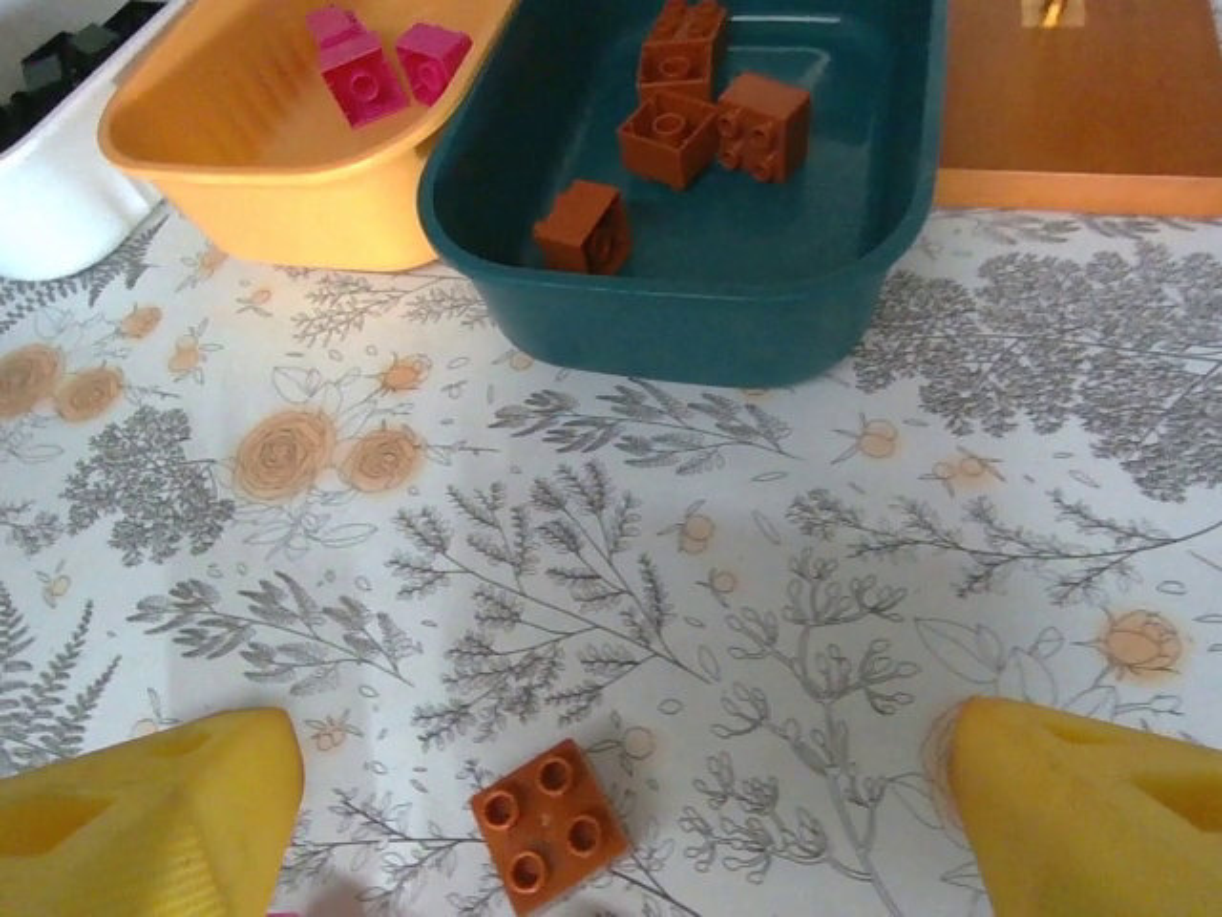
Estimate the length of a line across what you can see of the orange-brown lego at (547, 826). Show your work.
Real size ≈ 3.2 cm
Endpoints: (492, 857), (604, 796)
Size in pixels = sqrt((604 - 492)^2 + (857 - 796)^2) = 128 px
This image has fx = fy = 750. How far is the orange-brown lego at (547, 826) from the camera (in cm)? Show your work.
Depth = focal length * real size / size in pixels = 750 * 3.2 / 128 = 18.8 cm
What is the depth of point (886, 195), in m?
0.273
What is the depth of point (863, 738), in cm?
20.6
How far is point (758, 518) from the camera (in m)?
0.243
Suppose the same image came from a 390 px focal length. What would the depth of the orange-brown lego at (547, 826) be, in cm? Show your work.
Depth = focal length * real size / size in pixels = 390 * 3.2 / 128 = 9.8 cm
